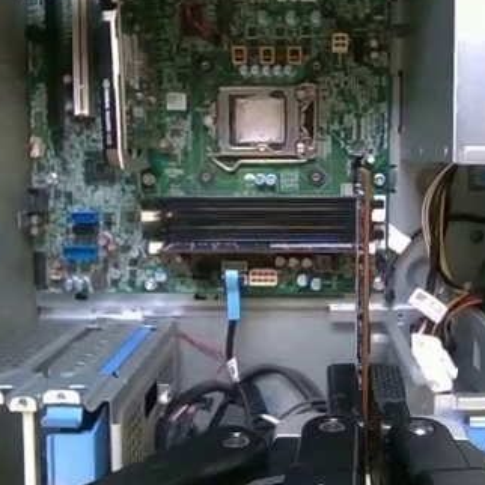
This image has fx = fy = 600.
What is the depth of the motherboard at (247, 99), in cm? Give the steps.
True span: about 24.4 cm
Endpoints: (30, 99), (390, 99)
Span in the image = 390 - 30 = 360 px
Distance from the camera = focal length * true span / span in the image = 600 * 24.4 / 360 = 40.7 cm
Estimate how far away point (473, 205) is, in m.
0.420
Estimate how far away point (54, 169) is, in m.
0.405
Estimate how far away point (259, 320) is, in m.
0.432
